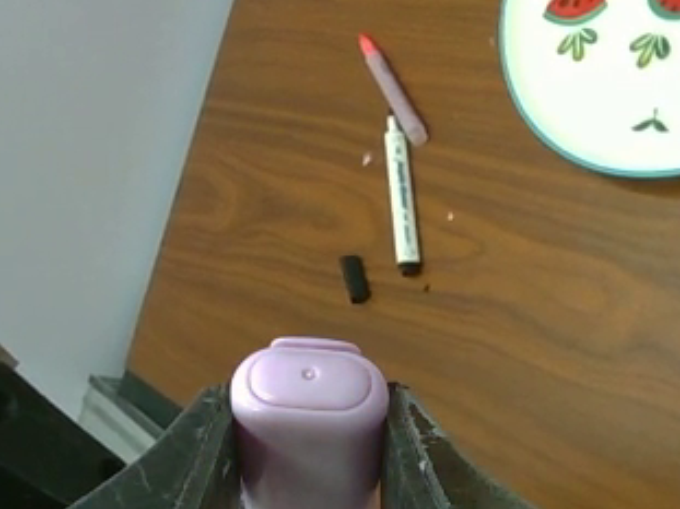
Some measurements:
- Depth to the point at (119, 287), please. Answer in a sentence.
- In this image, the depth of the point at (119, 287) is roughly 75.4 centimeters.
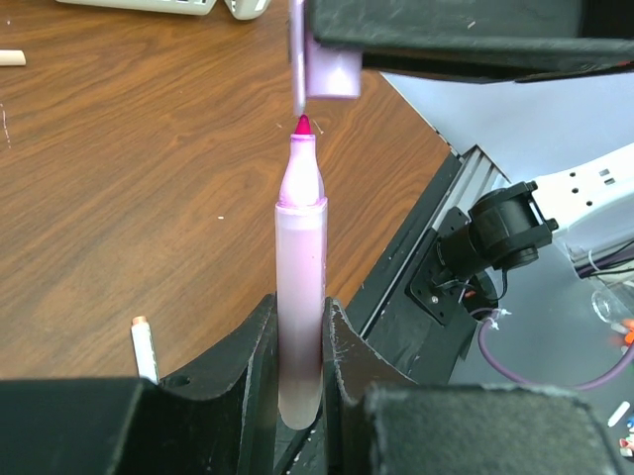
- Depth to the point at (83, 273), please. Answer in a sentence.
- In this image, the depth of the point at (83, 273) is roughly 30.6 centimeters.
